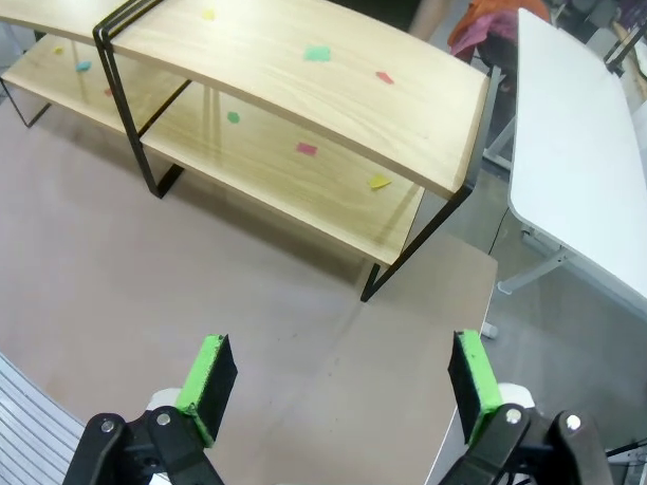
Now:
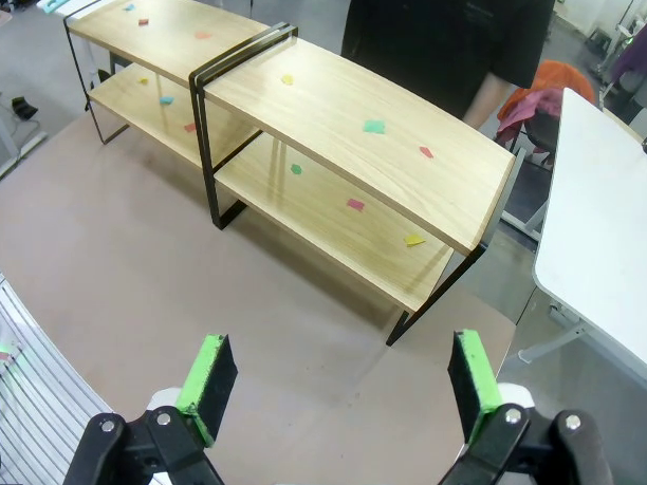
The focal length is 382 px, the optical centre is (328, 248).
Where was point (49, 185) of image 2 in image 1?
out of view
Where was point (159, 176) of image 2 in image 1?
[88, 151]
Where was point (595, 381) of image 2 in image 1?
[576, 305]
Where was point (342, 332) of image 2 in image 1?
[310, 294]
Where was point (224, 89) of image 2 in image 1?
[135, 38]
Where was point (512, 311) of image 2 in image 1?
[482, 240]
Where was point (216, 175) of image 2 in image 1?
[143, 139]
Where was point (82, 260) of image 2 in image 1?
[21, 260]
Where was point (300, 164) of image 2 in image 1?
[237, 111]
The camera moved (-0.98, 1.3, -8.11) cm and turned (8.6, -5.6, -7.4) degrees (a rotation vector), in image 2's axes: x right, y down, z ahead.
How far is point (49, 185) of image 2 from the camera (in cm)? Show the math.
In image 1: out of view, so can't triangulate
Depth by eye ≈ 72.8 cm
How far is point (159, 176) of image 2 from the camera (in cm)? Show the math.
In image 1: (88, 151)
Lens distortion: too large to triangulate
Depth by eye ≈ 78.4 cm
